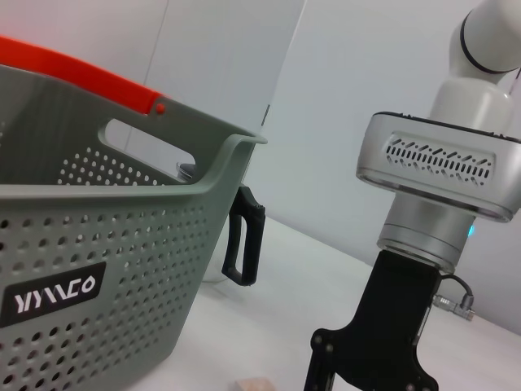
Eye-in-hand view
> Point x=388, y=50 is how far from the camera, in inches?
34.8
> Is point x=345, y=94 nearer the camera than the red handle strip at x=74, y=68, or is it the reverse?
red handle strip at x=74, y=68
> How far are point x=111, y=88 and the red handle strip at x=74, y=68 from each other, in inches?
1.7
> Say the depth of point x=204, y=168. [inches]
16.2
> Verify: point x=371, y=329 has smaller depth from the camera than point x=331, y=69.
yep
